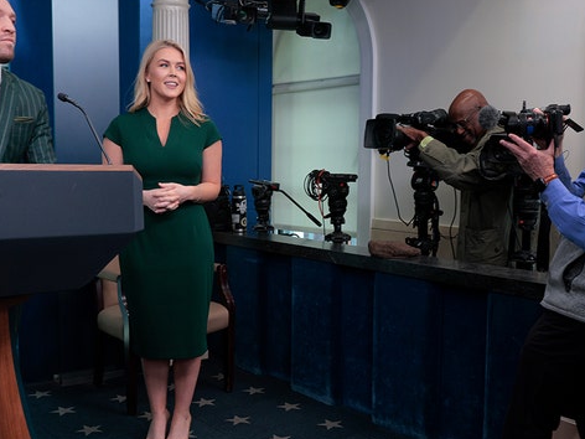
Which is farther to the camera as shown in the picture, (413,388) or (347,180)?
(347,180)

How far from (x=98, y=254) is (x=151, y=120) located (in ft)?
4.09

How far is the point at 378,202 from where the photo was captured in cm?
551

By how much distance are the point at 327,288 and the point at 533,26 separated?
2.18m

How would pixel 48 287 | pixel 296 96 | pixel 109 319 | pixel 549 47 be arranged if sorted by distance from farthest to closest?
1. pixel 296 96
2. pixel 549 47
3. pixel 109 319
4. pixel 48 287

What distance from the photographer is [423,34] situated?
16.8ft

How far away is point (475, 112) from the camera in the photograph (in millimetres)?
3914

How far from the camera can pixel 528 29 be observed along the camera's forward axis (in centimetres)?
451

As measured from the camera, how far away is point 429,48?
200 inches

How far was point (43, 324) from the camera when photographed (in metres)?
3.83

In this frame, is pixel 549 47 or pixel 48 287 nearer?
pixel 48 287

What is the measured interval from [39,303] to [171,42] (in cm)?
182

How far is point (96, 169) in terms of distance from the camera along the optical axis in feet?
4.72

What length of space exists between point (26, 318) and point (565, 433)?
2.71 meters

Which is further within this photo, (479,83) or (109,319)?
(479,83)

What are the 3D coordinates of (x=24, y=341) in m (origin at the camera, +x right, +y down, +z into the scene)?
(-1.42, 0.64, 3.78)

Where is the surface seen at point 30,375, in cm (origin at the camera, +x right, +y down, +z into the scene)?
(-139, 82, 377)

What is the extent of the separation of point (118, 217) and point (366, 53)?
431 centimetres

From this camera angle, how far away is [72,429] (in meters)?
3.08

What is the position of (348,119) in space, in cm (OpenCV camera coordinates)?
(48, -86, 642)

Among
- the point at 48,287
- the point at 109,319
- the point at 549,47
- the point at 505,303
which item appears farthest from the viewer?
the point at 549,47

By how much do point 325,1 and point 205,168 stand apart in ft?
13.9

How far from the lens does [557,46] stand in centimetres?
436
